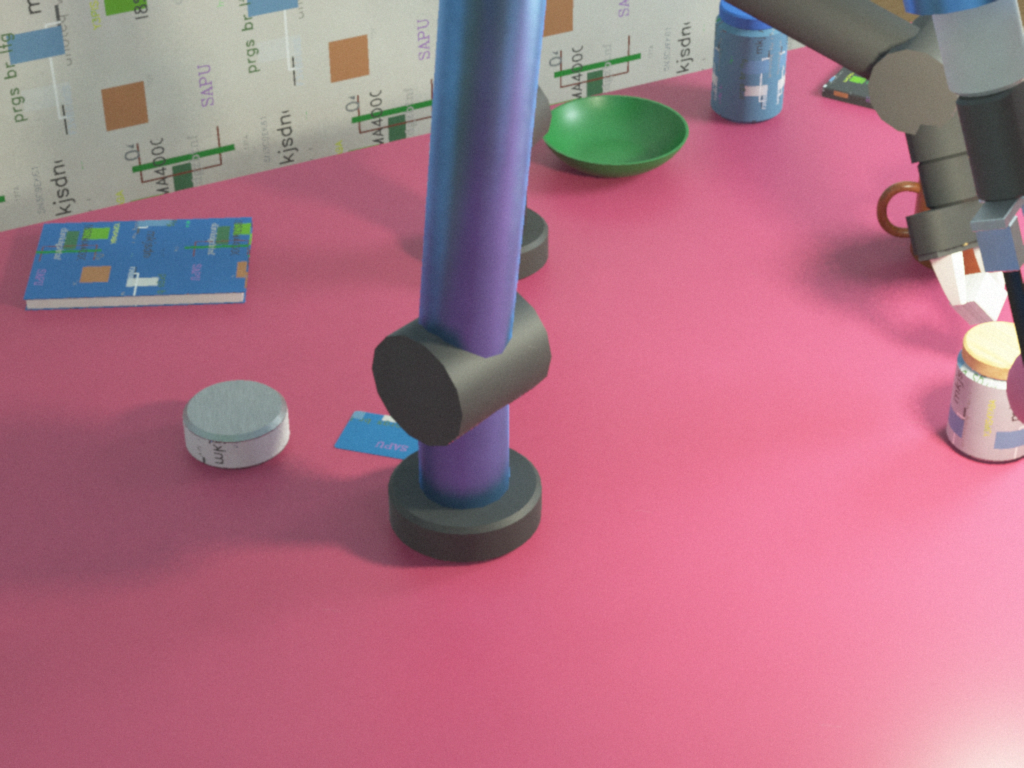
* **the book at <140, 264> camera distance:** 6.1ft
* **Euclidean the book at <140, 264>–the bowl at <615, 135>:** 1.7ft
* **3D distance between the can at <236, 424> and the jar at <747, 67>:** 2.4ft
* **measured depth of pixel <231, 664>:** 4.7ft
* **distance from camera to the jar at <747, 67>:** 6.7ft
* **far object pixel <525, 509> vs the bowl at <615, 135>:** The bowl at <615, 135>
